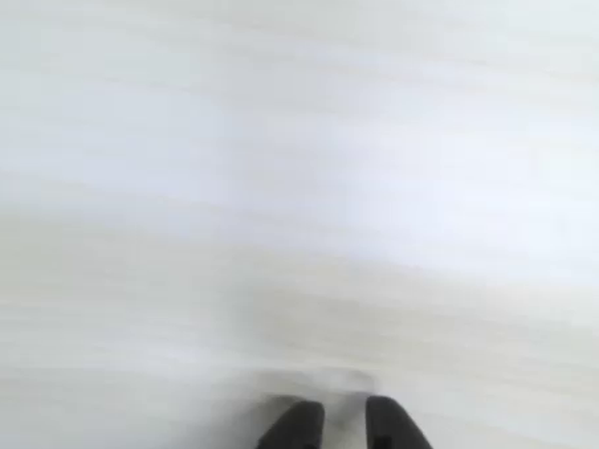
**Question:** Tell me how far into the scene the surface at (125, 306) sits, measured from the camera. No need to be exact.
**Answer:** 4 in

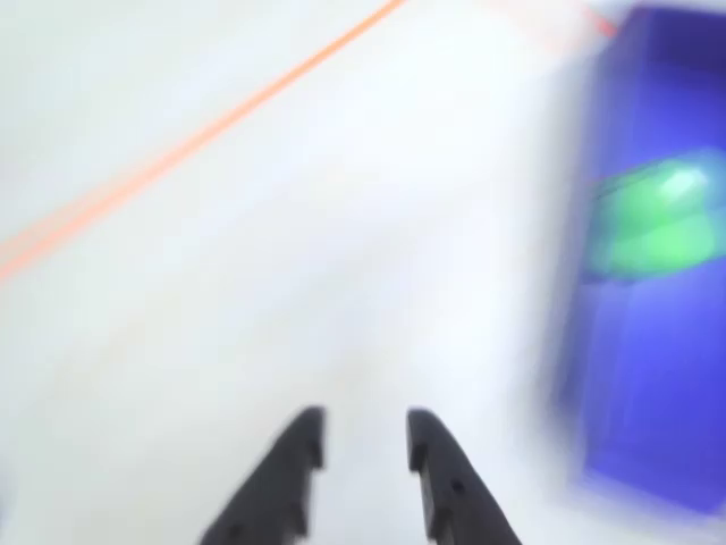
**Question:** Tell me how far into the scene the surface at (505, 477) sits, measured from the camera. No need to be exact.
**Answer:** 8 in

